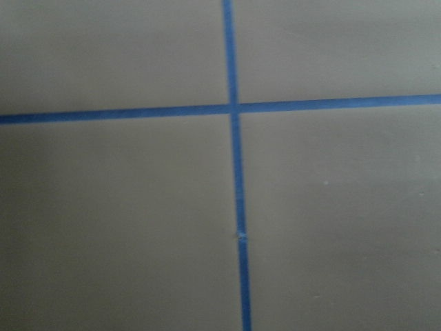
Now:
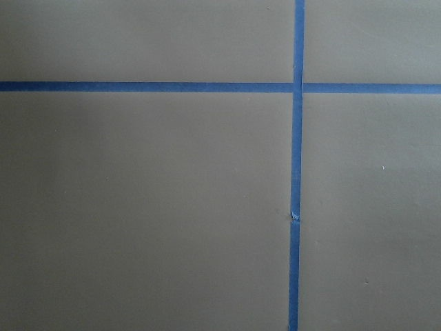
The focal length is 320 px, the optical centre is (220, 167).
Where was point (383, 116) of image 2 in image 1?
[321, 131]
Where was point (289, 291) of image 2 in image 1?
[240, 308]
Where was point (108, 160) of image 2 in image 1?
[51, 191]
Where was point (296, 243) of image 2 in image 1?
[243, 261]
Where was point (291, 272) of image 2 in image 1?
[240, 290]
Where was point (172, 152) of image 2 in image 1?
[114, 179]
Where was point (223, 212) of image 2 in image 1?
[169, 236]
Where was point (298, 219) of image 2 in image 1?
[244, 237]
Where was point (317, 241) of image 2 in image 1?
[264, 258]
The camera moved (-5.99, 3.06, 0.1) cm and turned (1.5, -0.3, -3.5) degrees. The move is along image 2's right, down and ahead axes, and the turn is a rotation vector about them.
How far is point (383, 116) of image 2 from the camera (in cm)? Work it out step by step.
In image 1: (321, 131)
Lens distortion: small
Without the rotation = (321, 131) rotated by (-1.5, 0.3, 3.5) degrees = (324, 146)
Parallax in x = 324 - 383 = -59 px
Pixels from centre = 324 - 220 = 104 px
Depth = (focal length * move right - pixels from centre * move ahead) / parallax = (320 * (-5.99) - 104 * 0.1) / (-59) = (-1916.8 - 10.4) / (-59) = -1927.2 / (-59) = 32.7 cm
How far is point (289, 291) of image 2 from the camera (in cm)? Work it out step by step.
In image 1: (240, 308)
Lens distortion: small
Without the rotation = (240, 308) rotated by (-1.5, 0.3, 3.5) degrees = (233, 319)
Parallax in x = 233 - 289 = -56 px
Pixels from centre = 233 - 220 = 13 px
Depth = (focal length * move right - pixels from centre * move ahead) / parallax = (320 * (-5.99) - 13 * 0.1) / (-56) = (-1916.8 - 1.3) / (-56) = -1918.1 / (-56) = 34.3 cm
